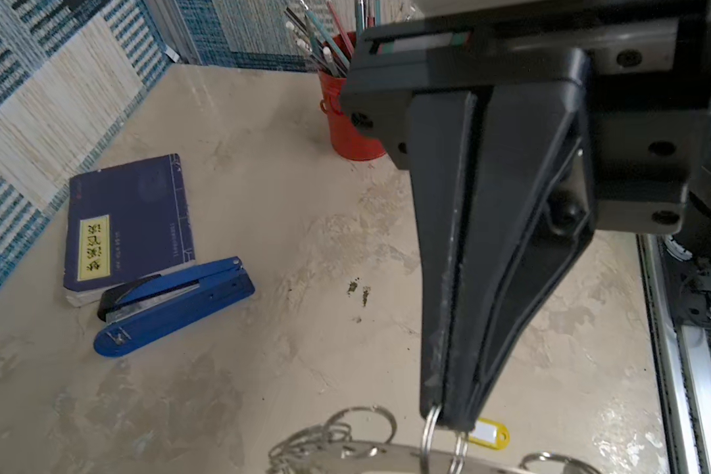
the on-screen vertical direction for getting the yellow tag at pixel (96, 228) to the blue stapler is down
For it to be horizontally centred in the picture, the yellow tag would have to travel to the right.
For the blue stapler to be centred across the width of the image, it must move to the right.
